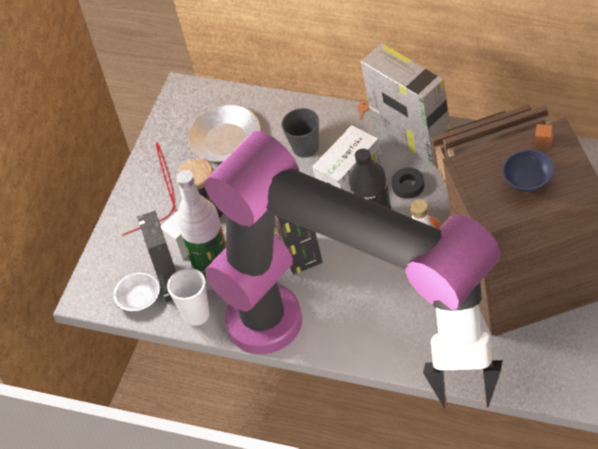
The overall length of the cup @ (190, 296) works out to 0.1 m.
